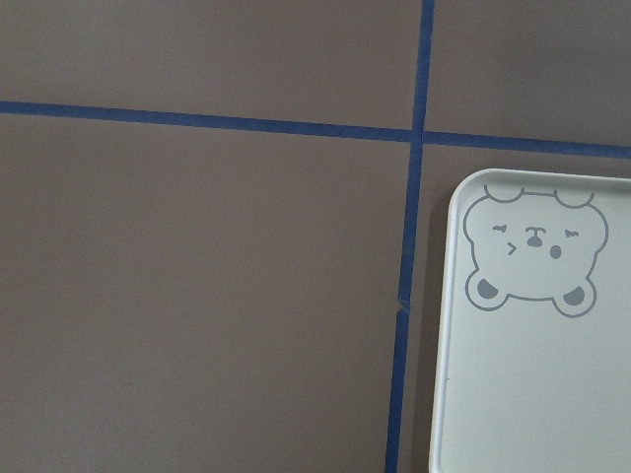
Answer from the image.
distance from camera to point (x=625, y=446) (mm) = 358
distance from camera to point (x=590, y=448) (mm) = 358
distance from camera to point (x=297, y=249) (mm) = 369
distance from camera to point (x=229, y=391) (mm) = 370
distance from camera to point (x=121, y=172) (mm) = 375
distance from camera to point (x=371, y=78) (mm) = 368
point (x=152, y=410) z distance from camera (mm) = 372
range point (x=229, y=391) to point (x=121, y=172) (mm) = 198
